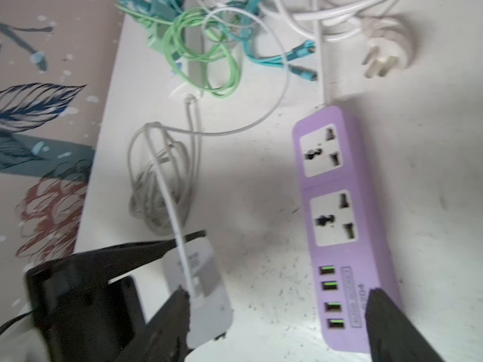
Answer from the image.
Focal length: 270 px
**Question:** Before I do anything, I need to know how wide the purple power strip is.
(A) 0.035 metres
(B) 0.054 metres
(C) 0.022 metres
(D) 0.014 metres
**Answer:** B

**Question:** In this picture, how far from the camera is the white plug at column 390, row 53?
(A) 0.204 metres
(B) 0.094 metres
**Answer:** A

